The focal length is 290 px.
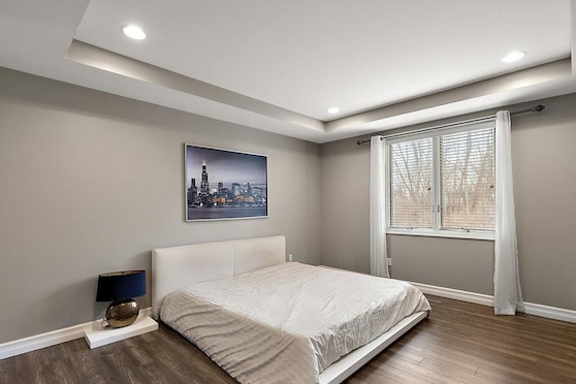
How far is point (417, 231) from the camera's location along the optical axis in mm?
4267

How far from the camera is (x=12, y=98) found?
247cm

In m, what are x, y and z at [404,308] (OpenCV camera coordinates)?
(1.18, 1.18, 2.91)

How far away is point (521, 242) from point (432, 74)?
7.22 feet

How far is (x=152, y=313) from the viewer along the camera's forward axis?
305 cm

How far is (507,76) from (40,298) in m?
4.95

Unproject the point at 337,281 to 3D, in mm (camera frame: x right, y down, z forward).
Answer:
(552, 1012, 3245)

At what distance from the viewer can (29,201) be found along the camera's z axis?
8.19 ft

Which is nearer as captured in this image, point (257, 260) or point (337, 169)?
point (257, 260)

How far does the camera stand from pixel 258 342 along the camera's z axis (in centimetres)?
207

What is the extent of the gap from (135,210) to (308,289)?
2032mm

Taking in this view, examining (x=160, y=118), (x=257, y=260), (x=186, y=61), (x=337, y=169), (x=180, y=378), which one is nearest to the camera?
(x=180, y=378)

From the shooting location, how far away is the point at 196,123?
3.69 meters

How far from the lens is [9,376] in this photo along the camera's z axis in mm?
2068

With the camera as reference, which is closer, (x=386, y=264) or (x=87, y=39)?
(x=87, y=39)

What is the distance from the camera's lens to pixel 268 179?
14.8 feet

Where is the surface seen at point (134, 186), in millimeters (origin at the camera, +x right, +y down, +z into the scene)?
(-1662, -57, 3132)

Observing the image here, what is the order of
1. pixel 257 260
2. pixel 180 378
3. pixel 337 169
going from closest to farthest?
pixel 180 378, pixel 257 260, pixel 337 169

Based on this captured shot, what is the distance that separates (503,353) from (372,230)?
2290 millimetres

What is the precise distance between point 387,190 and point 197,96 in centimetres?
313

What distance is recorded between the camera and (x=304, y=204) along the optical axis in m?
5.10

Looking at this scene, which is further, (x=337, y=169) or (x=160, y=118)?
(x=337, y=169)

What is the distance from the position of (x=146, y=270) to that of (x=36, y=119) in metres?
1.75
